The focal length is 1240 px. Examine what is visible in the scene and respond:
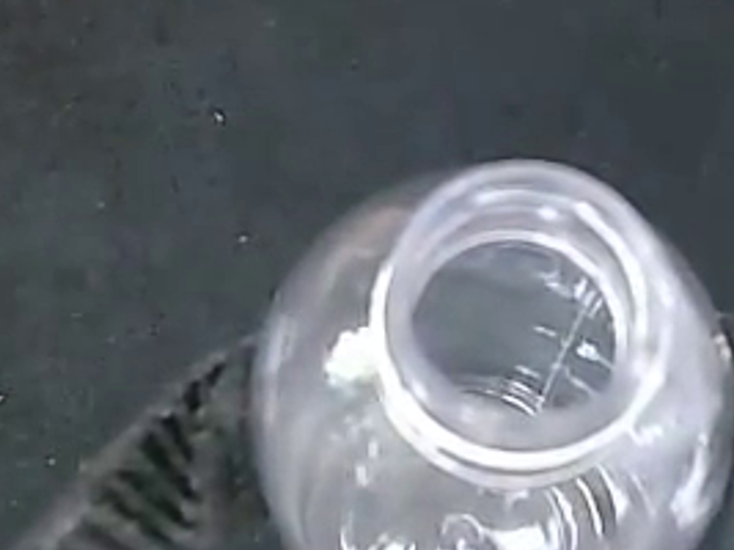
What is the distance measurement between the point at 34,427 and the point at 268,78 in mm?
72

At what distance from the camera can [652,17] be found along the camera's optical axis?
23.5 centimetres

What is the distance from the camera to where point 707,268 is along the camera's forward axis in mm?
237

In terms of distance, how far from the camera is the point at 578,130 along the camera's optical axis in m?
0.23

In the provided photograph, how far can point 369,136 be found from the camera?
229mm

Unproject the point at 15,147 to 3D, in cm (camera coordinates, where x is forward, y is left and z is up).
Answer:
(22.3, 6.0, 2.2)

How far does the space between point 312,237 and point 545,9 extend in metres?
0.06

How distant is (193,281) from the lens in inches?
8.92

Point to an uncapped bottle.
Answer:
(493, 446)

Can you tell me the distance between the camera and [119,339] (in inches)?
8.89

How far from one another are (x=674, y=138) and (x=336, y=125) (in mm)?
65

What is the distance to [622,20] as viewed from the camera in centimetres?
23.4

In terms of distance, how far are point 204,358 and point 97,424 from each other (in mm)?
21

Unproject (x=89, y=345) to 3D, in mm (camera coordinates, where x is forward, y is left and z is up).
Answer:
(225, 47, -12)

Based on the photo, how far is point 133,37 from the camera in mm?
224
